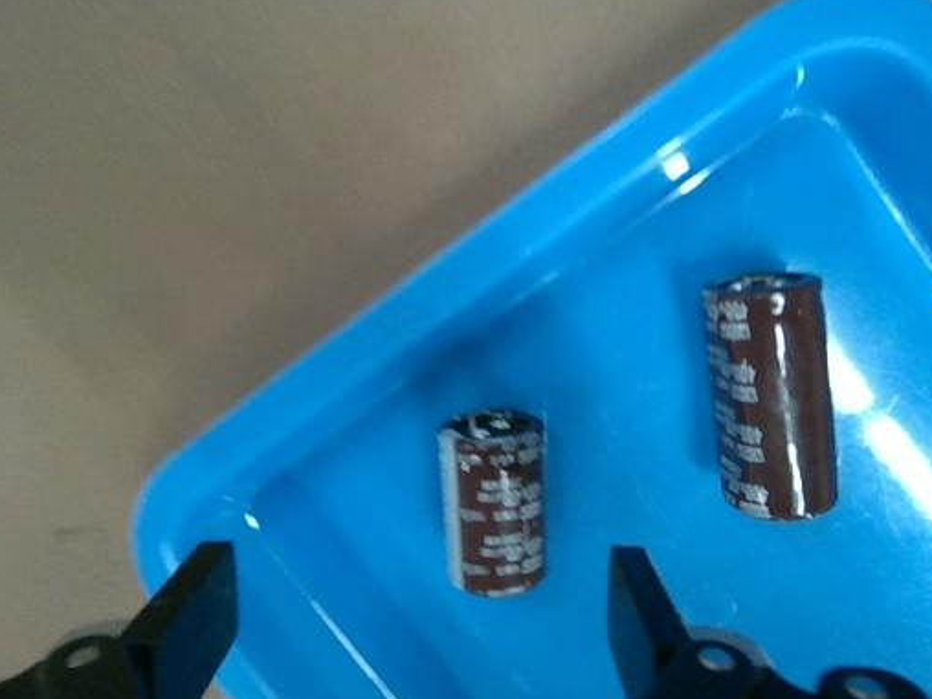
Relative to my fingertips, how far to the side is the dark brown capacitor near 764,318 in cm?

8.3 right

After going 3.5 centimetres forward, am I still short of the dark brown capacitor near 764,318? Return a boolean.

False

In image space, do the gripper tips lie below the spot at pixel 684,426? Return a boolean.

True

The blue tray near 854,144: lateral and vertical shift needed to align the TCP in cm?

11.4 right, 10.7 up

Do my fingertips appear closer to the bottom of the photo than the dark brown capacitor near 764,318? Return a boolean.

True

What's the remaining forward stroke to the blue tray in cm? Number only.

3.4

